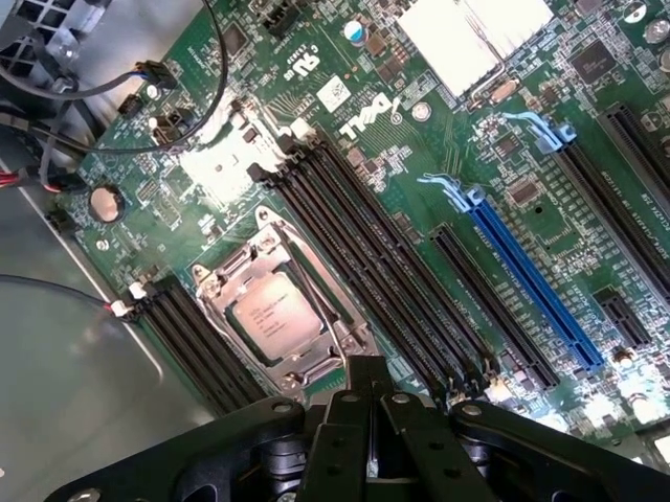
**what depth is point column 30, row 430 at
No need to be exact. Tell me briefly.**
Relative to the camera, point column 30, row 430 sits at a depth of 19 centimeters.

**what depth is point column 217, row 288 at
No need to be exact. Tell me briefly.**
Relative to the camera, point column 217, row 288 sits at a depth of 23 centimeters.

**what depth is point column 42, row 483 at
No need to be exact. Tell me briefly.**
Relative to the camera, point column 42, row 483 sits at a depth of 18 centimeters.

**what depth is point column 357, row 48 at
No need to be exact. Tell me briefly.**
Relative to the camera, point column 357, row 48 sits at a depth of 18 centimeters.

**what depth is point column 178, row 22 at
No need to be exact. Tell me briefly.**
Relative to the camera, point column 178, row 22 sits at a depth of 22 centimeters.

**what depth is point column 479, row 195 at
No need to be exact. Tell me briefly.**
Relative to the camera, point column 479, row 195 sits at a depth of 17 centimeters.

